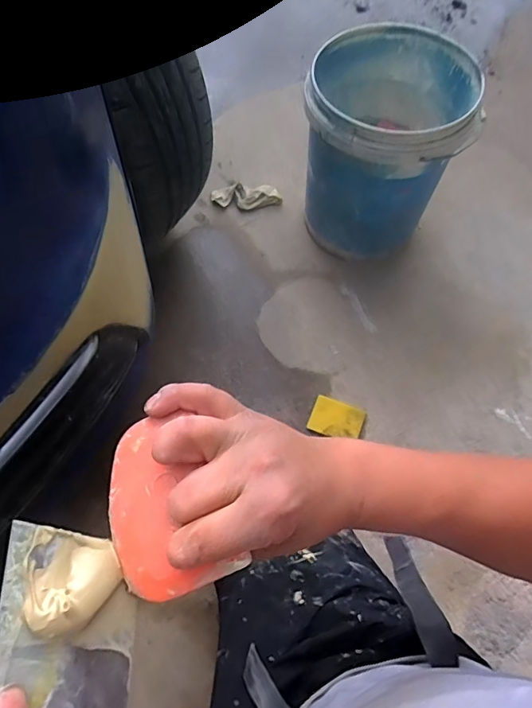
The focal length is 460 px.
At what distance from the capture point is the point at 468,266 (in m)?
1.06

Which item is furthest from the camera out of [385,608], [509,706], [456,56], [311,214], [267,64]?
[267,64]

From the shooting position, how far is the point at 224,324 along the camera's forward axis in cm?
99.5

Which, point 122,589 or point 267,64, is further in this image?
point 267,64

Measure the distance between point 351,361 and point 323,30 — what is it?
1.08 metres

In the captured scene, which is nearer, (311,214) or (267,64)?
(311,214)

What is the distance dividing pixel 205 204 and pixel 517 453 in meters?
0.88

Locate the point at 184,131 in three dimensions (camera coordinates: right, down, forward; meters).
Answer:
(-0.131, -0.358, 0.740)

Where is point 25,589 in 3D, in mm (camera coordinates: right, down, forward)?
(-120, 118, 231)

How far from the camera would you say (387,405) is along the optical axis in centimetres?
92.0

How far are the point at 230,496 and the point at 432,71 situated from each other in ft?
3.14

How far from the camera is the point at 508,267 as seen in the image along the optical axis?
106.1 centimetres

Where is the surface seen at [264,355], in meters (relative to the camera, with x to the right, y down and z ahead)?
(-0.002, 0.004, 0.948)

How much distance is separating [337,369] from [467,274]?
390 millimetres

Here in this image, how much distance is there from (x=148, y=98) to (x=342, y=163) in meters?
0.35

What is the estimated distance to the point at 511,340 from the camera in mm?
970

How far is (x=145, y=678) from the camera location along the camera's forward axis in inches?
30.54

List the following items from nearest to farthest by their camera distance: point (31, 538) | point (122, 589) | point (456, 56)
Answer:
point (31, 538) → point (122, 589) → point (456, 56)

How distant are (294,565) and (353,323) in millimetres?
576

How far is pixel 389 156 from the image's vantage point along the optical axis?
783mm

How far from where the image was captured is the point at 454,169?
3.674 feet

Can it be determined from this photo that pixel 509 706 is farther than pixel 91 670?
Yes

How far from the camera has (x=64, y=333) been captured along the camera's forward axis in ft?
1.30
